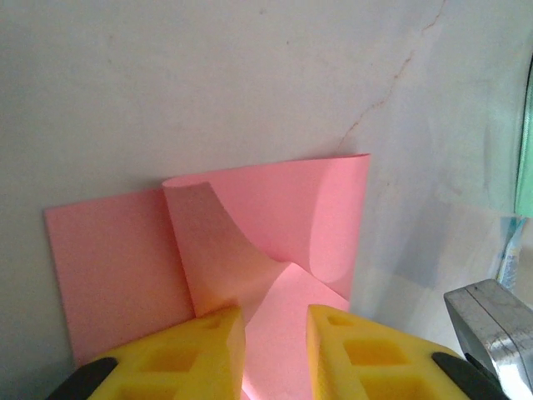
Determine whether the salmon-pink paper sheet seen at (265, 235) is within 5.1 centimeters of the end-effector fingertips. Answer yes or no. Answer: Yes
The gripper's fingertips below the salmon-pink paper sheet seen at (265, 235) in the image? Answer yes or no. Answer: Yes
